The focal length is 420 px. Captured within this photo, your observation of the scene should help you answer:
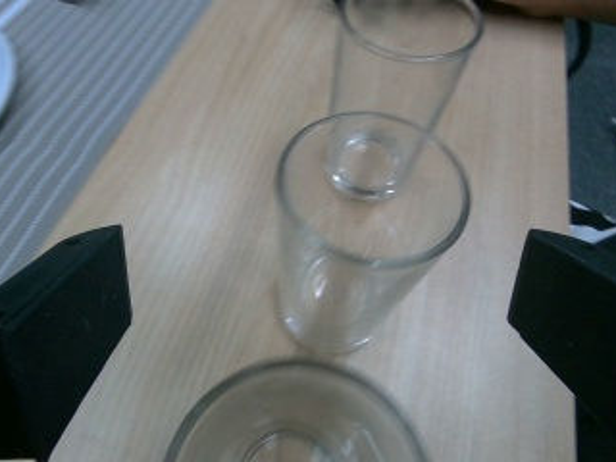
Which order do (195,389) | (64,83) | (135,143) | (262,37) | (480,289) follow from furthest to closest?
(262,37)
(64,83)
(135,143)
(480,289)
(195,389)

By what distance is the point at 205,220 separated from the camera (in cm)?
25.2

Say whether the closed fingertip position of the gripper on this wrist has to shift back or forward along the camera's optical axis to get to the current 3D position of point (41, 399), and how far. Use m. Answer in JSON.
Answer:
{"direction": "back", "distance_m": 0.053}

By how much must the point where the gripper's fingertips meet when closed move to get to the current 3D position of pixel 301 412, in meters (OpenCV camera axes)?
(-0.006, 0.078, 0.083)

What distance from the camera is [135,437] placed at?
192 millimetres

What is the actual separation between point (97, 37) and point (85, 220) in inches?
6.96

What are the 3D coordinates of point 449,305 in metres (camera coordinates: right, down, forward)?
(0.078, 0.041, 0.236)

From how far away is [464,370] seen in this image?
219 millimetres

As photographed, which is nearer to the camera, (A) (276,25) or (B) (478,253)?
(B) (478,253)

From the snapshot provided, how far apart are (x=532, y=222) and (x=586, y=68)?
4.461 ft

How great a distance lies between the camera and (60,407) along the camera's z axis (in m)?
0.066

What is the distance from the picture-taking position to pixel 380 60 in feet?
0.585

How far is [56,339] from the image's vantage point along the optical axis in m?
0.065

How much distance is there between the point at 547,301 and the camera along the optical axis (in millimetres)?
86

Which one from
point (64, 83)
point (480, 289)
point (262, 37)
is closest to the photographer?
point (480, 289)

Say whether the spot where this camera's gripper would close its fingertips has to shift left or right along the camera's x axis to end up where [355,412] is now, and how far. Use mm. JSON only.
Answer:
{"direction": "right", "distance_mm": 20}

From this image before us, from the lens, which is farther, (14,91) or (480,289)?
(14,91)

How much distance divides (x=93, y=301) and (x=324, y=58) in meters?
0.301

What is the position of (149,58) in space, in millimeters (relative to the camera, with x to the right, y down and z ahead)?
(-125, -136, 320)

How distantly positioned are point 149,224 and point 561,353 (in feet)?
0.726

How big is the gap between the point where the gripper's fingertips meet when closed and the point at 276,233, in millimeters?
139

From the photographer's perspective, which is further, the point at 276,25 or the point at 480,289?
the point at 276,25

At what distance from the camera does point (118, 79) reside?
0.306 metres

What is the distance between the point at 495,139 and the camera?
0.300m

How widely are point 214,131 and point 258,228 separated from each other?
83 millimetres

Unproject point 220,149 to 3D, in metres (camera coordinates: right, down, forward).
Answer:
(-0.060, -0.055, 0.280)

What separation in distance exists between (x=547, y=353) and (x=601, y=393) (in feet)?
0.040
